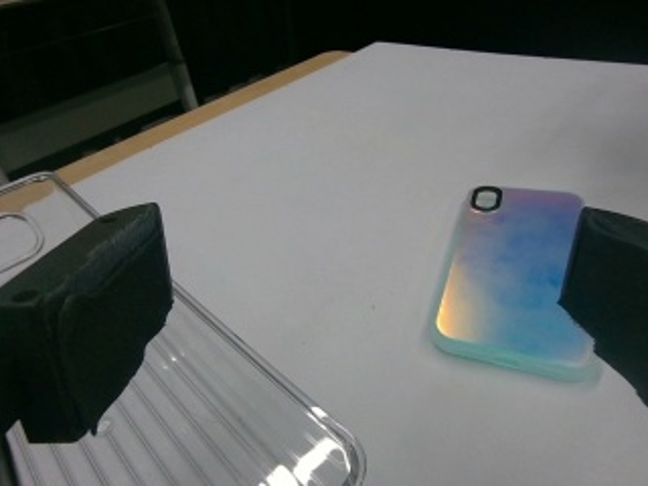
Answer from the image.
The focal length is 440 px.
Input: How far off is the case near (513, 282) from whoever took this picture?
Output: 24.6 cm
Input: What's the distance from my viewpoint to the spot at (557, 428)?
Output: 18.0 cm
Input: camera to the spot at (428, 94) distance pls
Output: 50.3 cm
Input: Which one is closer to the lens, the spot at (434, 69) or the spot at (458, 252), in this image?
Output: the spot at (458, 252)
